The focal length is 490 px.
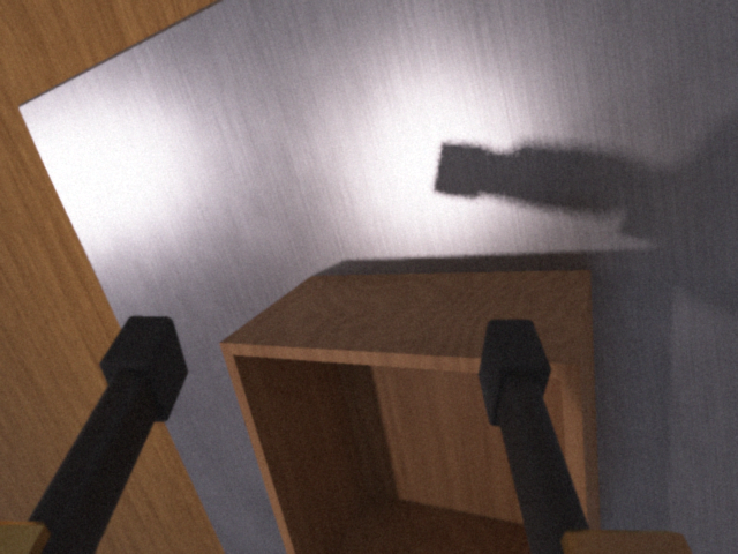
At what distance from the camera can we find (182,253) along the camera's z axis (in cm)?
26.1

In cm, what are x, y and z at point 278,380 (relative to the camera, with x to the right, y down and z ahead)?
(-3.7, 4.2, 20.0)

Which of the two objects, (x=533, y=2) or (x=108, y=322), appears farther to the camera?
(x=108, y=322)

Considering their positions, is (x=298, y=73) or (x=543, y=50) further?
(x=298, y=73)

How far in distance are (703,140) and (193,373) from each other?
0.897 feet

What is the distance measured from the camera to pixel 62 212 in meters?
1.802

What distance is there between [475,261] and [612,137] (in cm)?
6.4

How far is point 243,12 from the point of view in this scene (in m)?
0.195

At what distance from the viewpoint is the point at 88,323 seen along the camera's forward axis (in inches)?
79.03

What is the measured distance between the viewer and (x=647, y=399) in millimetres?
185

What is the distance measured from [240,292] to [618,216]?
0.177m

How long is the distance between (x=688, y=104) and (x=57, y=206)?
207.7 centimetres

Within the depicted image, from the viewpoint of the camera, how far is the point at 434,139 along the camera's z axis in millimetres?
182

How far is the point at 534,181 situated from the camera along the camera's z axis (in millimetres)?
173

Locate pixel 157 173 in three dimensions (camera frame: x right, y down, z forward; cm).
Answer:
(-10.6, -5.2, 24.7)

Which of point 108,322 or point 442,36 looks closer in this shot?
point 442,36

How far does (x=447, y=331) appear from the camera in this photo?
0.152 meters
